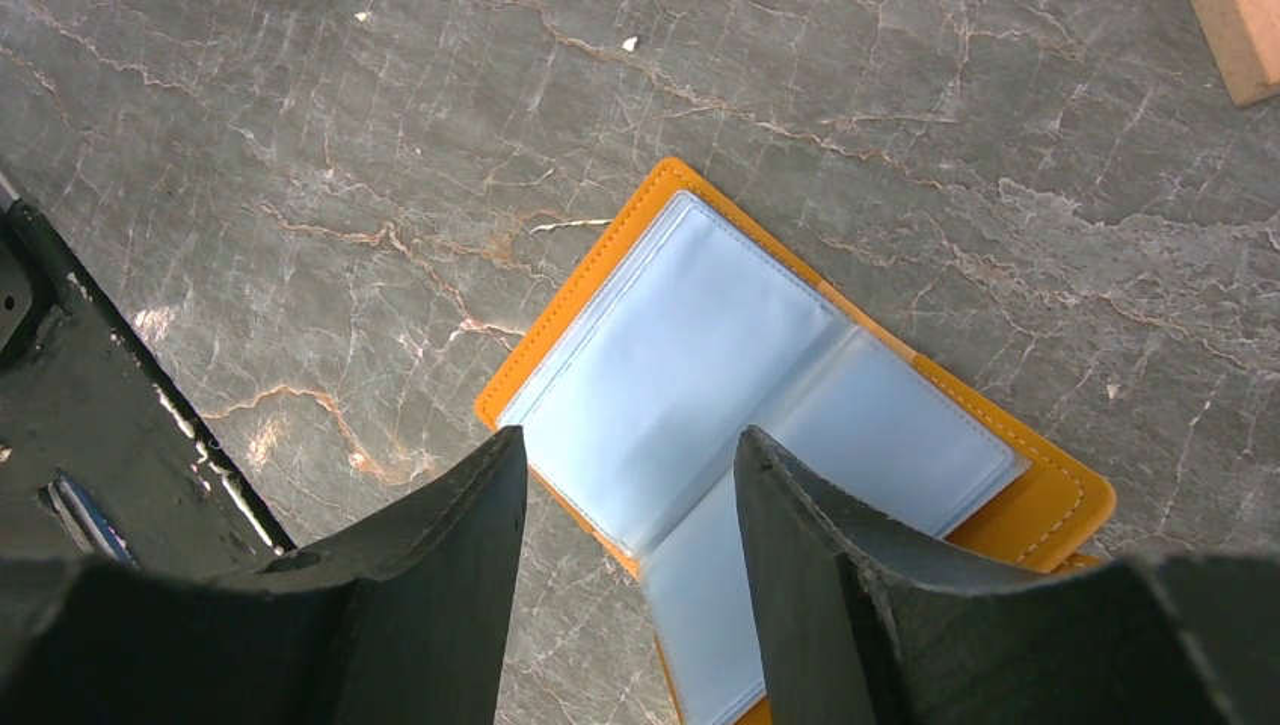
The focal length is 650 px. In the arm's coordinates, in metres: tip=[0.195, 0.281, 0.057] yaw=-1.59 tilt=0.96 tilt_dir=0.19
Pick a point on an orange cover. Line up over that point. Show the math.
Orange cover: at (1051, 509)
Spot straight below the gripper: (673, 428)
Error right in the picture ≈ 0.098 m
Error up in the picture ≈ -0.021 m
Picture right, in the arm's axes = (cos(yaw), sin(yaw)) = (cos(-1.59), sin(-1.59)) = (-0.019, -1.000)
Picture up, in the arm's axes = (-sin(yaw), cos(yaw)) = (1.000, -0.019)
Move = error right × picture right + error up × picture up = 0.098 × (-0.019, -1.000) + (-0.021) × (1.000, -0.019) = (-0.023, -0.098) m
New position = tip + move = (0.195, 0.281) + (-0.023, -0.098) = (0.172, 0.183) m
Length of the move = √((-0.023)² + (-0.098)²) = 0.101 m
Lined up already (within 0.02 m)? 0.101 ≥ 0.02, so no
